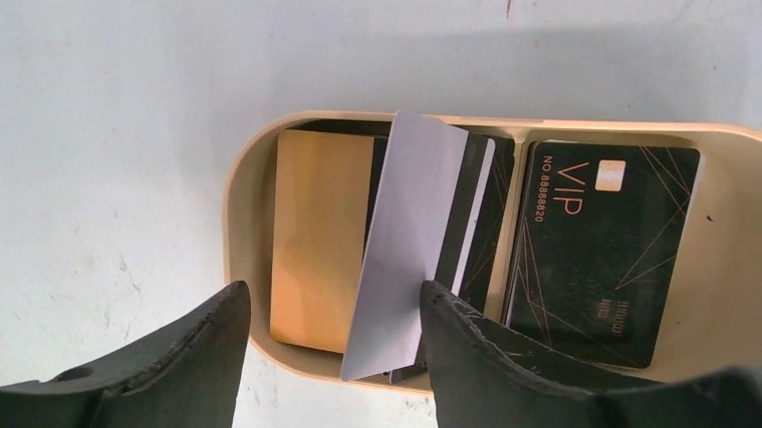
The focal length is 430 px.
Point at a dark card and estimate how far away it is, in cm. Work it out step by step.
Position in the image: (606, 192)
Endpoints: (516, 234), (674, 260)
Size in the image = sqrt((674 - 516)^2 + (260 - 234)^2) = 160 px
True size: about 5.6 cm
Distance from the camera = focal length * true size / size in the image = 430 * 5.6 / 160 = 15.1 cm
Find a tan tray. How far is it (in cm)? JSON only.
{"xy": [710, 333], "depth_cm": 16.9}
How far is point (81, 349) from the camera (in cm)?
25.2
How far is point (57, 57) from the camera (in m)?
0.21
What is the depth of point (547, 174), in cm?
15.5
